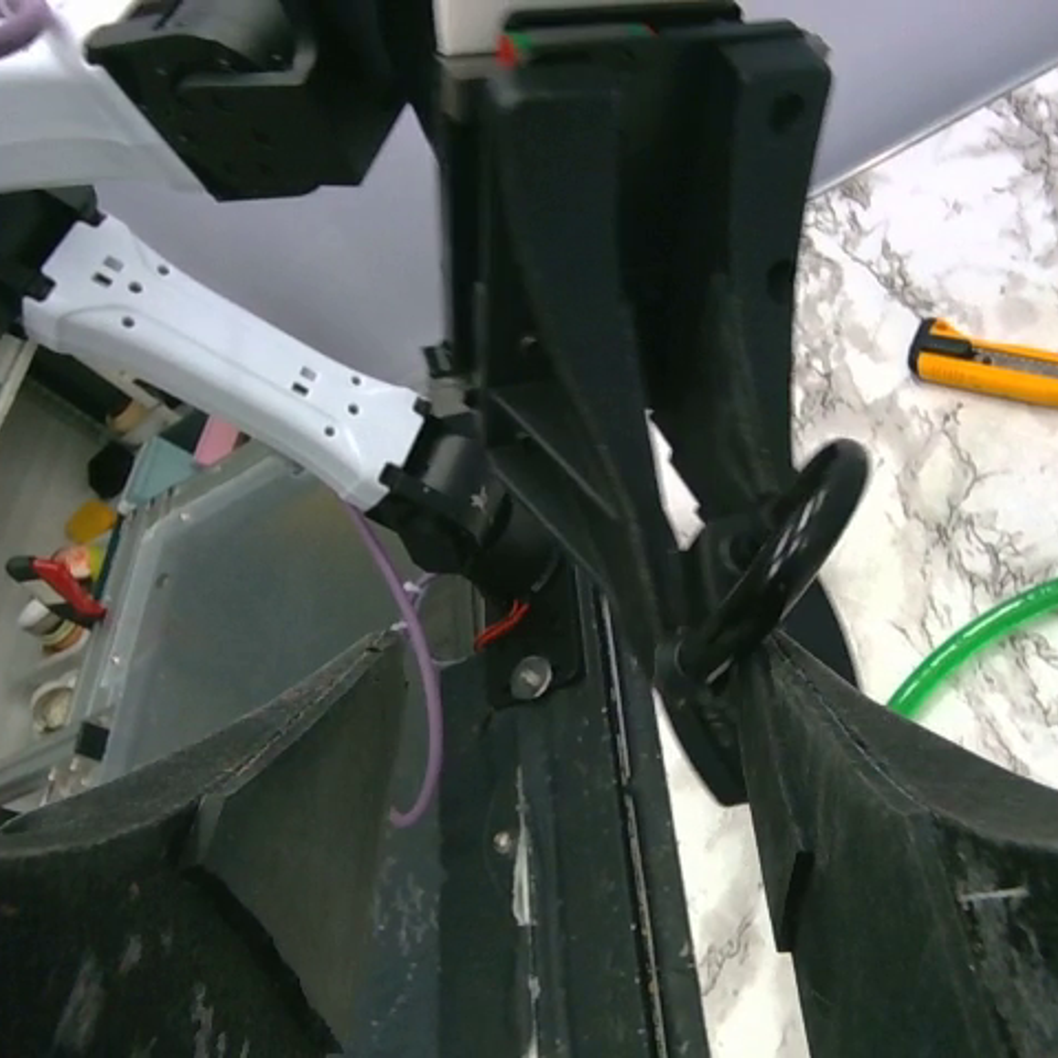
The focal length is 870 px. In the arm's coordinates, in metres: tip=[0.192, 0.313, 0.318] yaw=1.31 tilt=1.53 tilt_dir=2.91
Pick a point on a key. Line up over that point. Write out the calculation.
Key: at (752, 600)
Spot straight below the gripper: (702, 758)
Gap right in the picture ≈ 0.027 m
Gap up in the picture ≈ 0.011 m
Picture right, in the arm's axes = (cos(yaw), sin(yaw)) = (cos(1.31), sin(1.31)) = (0.258, 0.966)
Picture up, in the arm's axes = (-sin(yaw), cos(yaw)) = (-0.966, 0.258)
Move = gap right × picture right + gap up × picture up = 0.027 × (0.258, 0.966) + 0.011 × (-0.966, 0.258) = (-0.004, 0.029) m
Target = tip + move = (0.192, 0.313) + (-0.004, 0.029) = (0.188, 0.342) m
Distance to move = √((-0.004)² + 0.029²) = 0.029 m
Lined up to begin with (within 0.02 m)? 0.029 ≥ 0.02, so no
